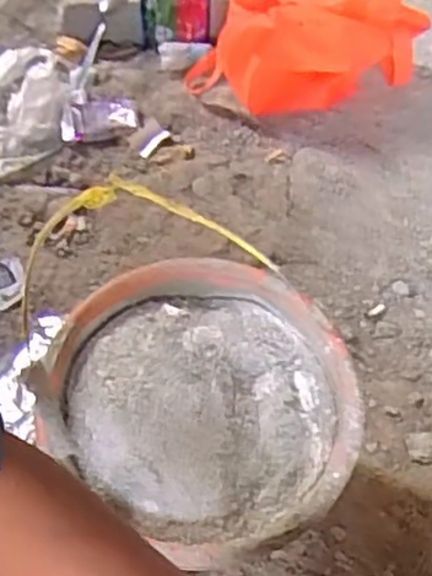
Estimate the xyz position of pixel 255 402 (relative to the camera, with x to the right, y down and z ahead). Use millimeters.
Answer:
(36, 102, 670)

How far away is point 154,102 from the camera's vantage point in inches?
49.44

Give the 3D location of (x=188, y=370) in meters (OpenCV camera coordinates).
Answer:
(-0.024, 0.073, 0.665)

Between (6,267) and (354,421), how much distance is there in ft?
1.929

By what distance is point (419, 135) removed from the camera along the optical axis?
3.577 feet

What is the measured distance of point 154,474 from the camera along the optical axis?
2.045 ft

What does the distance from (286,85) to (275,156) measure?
0.117m

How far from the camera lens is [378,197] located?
1.037 m

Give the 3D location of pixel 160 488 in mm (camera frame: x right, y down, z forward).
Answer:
(-46, 165, 618)

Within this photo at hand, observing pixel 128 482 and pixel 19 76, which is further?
pixel 19 76

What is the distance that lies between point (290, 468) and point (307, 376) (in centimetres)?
9.1

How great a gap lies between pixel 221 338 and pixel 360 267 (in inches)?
13.16

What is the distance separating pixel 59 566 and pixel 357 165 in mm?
786

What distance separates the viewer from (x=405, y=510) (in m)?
0.750

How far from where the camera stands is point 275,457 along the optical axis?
0.630 meters

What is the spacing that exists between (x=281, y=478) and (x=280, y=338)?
0.141 meters

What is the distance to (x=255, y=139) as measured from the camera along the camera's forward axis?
3.782 ft

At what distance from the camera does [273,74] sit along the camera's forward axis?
1127 millimetres

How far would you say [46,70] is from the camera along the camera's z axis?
1.304 m

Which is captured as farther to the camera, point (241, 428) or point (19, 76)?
point (19, 76)
